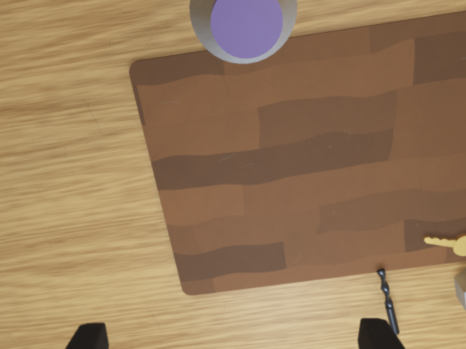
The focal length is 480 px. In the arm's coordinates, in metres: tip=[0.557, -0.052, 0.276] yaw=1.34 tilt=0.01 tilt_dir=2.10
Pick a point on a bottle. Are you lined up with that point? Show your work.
Bottle: at (242, 27)
Where the gripper would land: (226, 80)
Gap right in the image ~ 0.007 m
Gap up in the image ~ 0.055 m
Image right, in the arm's axes = (cos(yaw), sin(yaw)) = (cos(1.34), sin(1.34)) = (0.229, 0.973)
Image up, in the arm's axes = (-sin(yaw), cos(yaw)) = (-0.973, 0.229)
Move = gap right * image right + gap up * image up = 0.007 * (0.229, 0.973) + 0.055 * (-0.973, 0.229) = (-0.052, 0.019) m
New position = tip + move = (0.557, -0.052) + (-0.052, 0.019) = (0.505, -0.033) m
Length of the move = sqrt((-0.052)**2 + 0.019**2) = 0.055 m
Lined up (within 0.02 m)? 0.055 >= 0.02, so no
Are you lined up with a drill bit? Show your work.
Drill bit: at (388, 302)
Where the gripper would land: (226, 80)
Gap right in the image ~ 0.133 m
Gap up in the image ~ -0.193 m
Image right, in the arm's axes = (cos(yaw), sin(yaw)) = (cos(1.34), sin(1.34)) = (0.229, 0.973)
Image up, in the arm's axes = (-sin(yaw), cos(yaw)) = (-0.973, 0.229)
Move = gap right * image right + gap up * image up = 0.133 * (0.229, 0.973) + (-0.193) * (-0.973, 0.229) = (0.218, 0.085) m
New position = tip + move = (0.557, -0.052) + (0.218, 0.085) = (0.775, 0.033) m
Length of the move = sqrt(0.218**2 + 0.085**2) = 0.234 m
Lined up (within 0.02 m)? 0.234 >= 0.02, so no
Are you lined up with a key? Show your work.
Key: at (456, 243)
Where the gripper would land: (226, 80)
Gap right in the image ~ 0.181 m
Gap up in the image ~ -0.136 m
Image right, in the arm's axes = (cos(yaw), sin(yaw)) = (cos(1.34), sin(1.34)) = (0.229, 0.973)
Image up, in the arm's axes = (-sin(yaw), cos(yaw)) = (-0.973, 0.229)
Move = gap right * image right + gap up * image up = 0.181 * (0.229, 0.973) + (-0.136) * (-0.973, 0.229) = (0.174, 0.145) m
New position = tip + move = (0.557, -0.052) + (0.174, 0.145) = (0.731, 0.093) m
Length of the move = sqrt(0.174**2 + 0.145**2) = 0.226 m
Lined up (within 0.02 m)? 0.226 >= 0.02, so no
